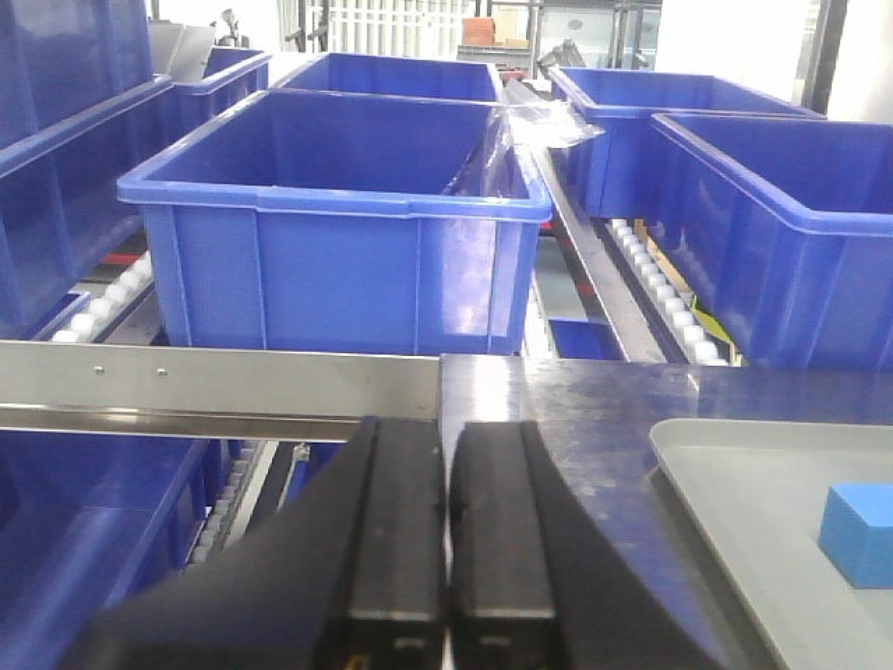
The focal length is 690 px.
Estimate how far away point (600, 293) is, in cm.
74.5
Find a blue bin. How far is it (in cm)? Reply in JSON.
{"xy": [304, 229], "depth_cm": 56.5}
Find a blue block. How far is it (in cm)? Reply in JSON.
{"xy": [857, 524], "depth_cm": 32.2}
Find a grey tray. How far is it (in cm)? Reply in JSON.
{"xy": [751, 480], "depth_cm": 41.1}
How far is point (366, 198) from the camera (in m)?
0.547
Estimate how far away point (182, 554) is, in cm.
113.1
